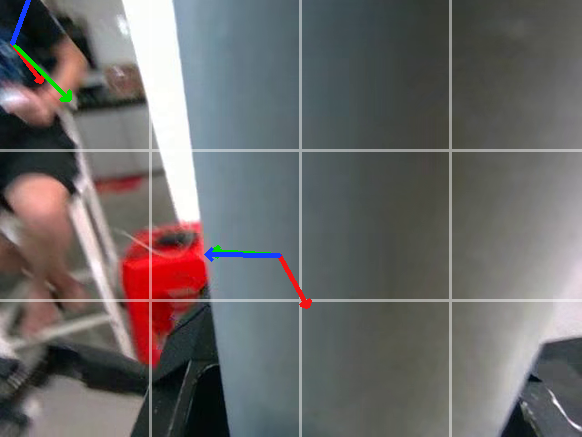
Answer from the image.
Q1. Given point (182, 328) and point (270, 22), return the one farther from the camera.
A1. Point (182, 328).

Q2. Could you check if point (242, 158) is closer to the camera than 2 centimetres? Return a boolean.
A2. False

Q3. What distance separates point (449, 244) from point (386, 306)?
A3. 1.1 centimetres.

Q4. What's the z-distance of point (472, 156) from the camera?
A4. 3.8 centimetres.

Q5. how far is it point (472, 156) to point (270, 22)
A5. 2.5 centimetres.

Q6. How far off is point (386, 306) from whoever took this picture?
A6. 4.5 centimetres.

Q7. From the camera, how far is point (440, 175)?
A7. 3.9 centimetres.

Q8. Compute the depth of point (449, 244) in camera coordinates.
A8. 4.2 centimetres.

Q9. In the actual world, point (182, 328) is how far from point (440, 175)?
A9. 5.8 centimetres.

